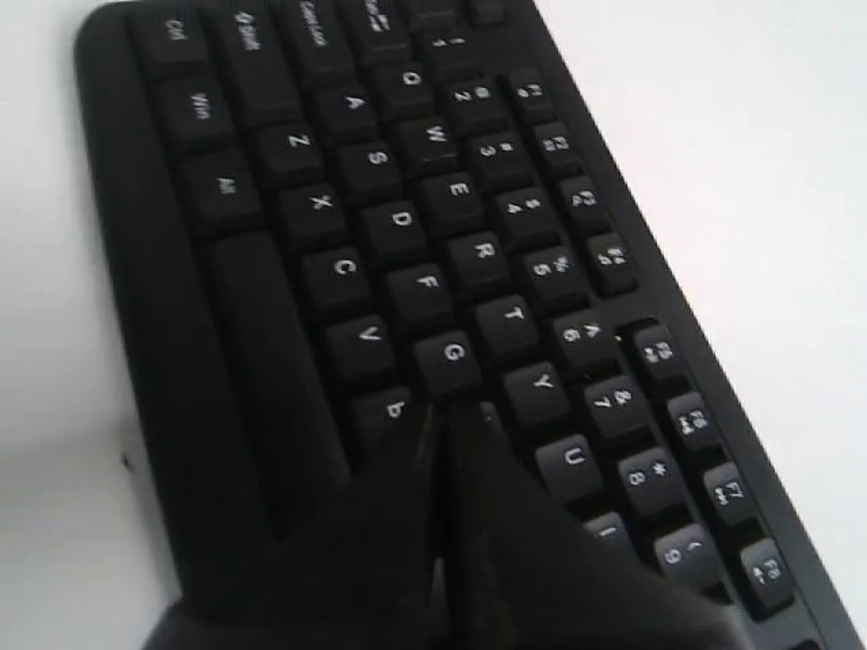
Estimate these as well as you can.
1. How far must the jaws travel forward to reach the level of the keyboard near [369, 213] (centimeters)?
7.1 centimeters
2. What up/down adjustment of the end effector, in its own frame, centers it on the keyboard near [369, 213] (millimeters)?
up: 33 millimeters
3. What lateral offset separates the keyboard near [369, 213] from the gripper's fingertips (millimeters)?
left: 17 millimeters
